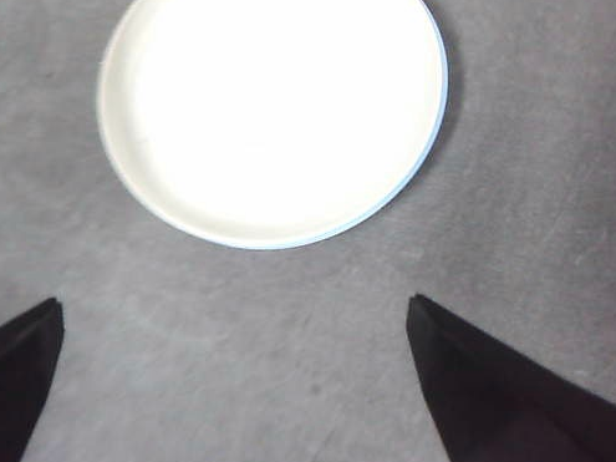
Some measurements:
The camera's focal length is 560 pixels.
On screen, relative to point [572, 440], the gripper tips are higher.
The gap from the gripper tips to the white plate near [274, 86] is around 0.255 metres.
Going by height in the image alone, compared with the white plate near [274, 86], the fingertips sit lower.
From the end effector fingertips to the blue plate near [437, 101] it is 0.234 metres.
